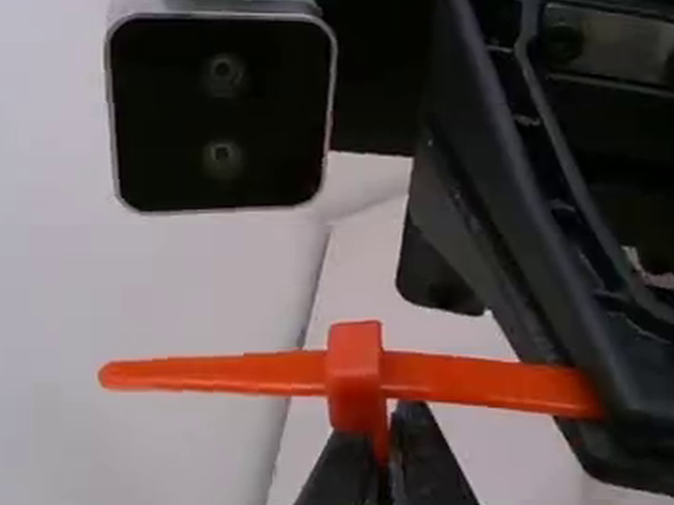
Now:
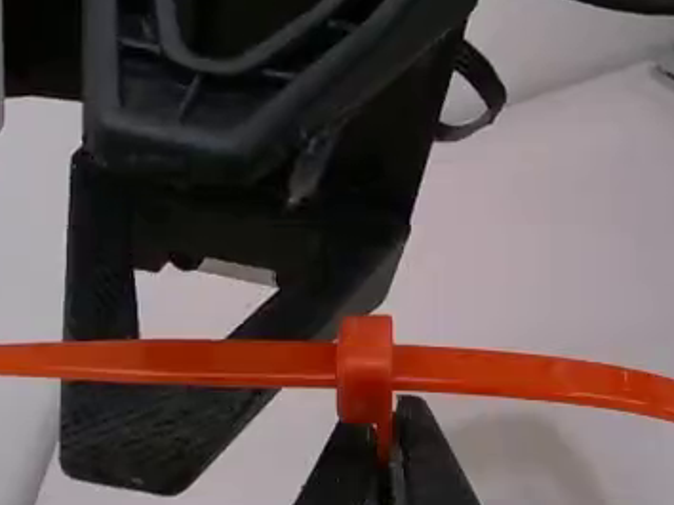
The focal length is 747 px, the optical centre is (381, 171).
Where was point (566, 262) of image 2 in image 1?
out of view
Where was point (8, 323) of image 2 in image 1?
[236, 313]
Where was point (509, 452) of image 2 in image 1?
out of view
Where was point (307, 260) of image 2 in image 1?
moved
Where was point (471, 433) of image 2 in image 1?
out of view
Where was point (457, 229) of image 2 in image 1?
hidden
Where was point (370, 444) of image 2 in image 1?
on the gripper
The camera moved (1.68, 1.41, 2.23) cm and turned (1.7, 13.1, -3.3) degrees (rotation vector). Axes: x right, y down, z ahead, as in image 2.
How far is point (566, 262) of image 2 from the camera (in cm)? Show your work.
In image 1: out of view, so can't triangulate
Estimated depth: about 62.4 cm
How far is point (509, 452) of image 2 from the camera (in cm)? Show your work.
In image 1: out of view, so can't triangulate
Estimated depth: about 46.3 cm
